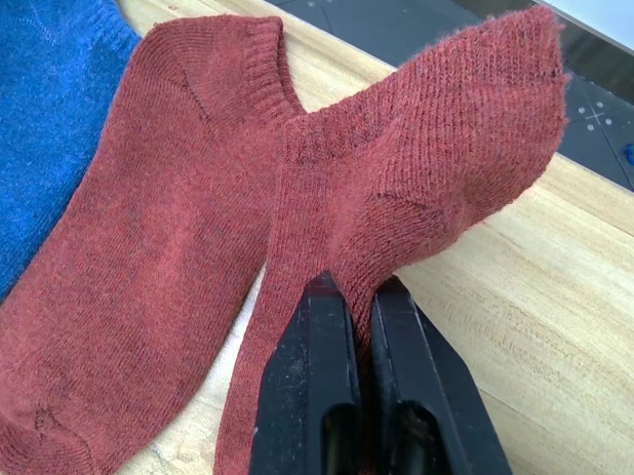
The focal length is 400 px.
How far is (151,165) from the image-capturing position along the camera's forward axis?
0.157m

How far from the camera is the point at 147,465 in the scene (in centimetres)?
13.5

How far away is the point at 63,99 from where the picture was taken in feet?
0.530

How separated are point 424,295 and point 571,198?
0.245ft

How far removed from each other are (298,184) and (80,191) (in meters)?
0.093

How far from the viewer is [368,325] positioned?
76mm

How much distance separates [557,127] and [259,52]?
0.129 m

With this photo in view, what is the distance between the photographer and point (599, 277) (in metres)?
0.153

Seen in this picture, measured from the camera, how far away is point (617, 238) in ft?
0.519

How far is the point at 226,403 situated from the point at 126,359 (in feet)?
0.132

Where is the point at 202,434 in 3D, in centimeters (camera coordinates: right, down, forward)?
(-4.0, 6.9, 13.8)

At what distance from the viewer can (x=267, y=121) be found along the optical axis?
0.164 metres

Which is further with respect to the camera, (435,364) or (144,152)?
(144,152)

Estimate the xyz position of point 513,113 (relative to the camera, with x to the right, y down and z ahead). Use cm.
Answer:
(3.5, -2.2, 7.1)

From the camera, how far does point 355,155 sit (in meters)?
0.105

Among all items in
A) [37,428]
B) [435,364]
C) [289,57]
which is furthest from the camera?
[289,57]

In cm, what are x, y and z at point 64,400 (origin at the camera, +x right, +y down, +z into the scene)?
(-8.6, 5.5, 13.3)

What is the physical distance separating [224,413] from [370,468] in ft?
0.238

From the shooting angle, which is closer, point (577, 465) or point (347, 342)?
point (347, 342)

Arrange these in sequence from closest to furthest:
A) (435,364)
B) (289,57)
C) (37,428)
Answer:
(435,364)
(37,428)
(289,57)

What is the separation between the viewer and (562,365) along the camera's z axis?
14.5cm

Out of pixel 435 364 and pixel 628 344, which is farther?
pixel 628 344

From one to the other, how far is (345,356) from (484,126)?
0.047 m
